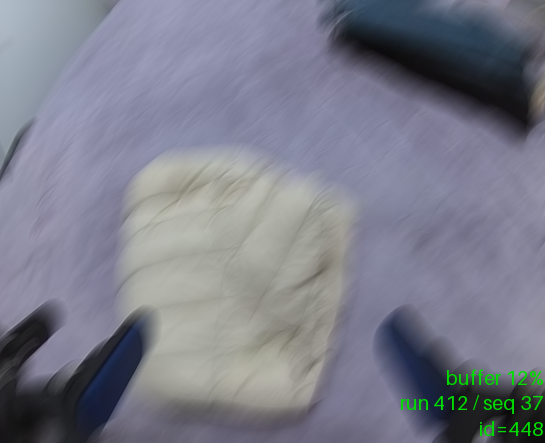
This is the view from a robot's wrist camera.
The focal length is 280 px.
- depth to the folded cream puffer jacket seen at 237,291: 23.7 cm
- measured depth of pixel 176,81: 48.3 cm
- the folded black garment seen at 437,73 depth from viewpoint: 36.9 cm
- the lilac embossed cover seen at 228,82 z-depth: 45.1 cm
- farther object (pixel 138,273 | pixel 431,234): pixel 431,234
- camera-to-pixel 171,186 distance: 28.6 cm
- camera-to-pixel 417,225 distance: 31.8 cm
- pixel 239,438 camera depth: 24.6 cm
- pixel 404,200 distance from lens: 32.9 cm
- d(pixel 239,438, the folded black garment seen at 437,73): 62.6 cm
